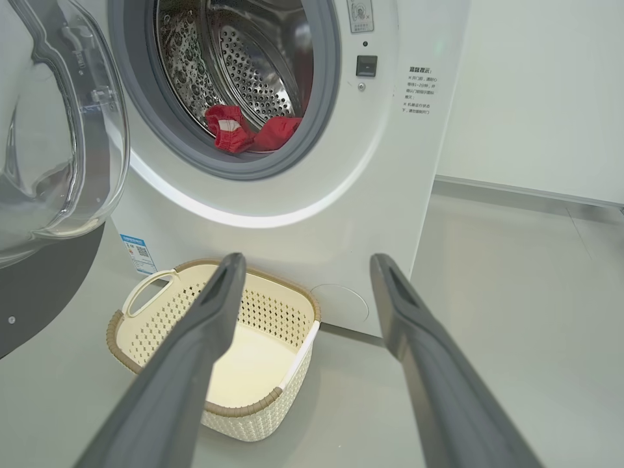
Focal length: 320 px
Input: Estimate how far from the lens pixel x=347, y=227 is. Round it. Tell me briefly.
Output: Roughly 0.46 metres.
Input: From where the camera sits, does pixel x=502, y=36 lie nearer than pixel x=294, y=327?
Output: No.
Input: Q: distance between pixel x=347, y=227 and pixel x=502, y=36? Round it. Tell me briefly.
Output: roughly 0.69 metres
Input: Which is more close to camera, pixel x=233, y=451 or pixel x=54, y=377? Tell me briefly.
Output: Pretty sure it's pixel x=233, y=451.
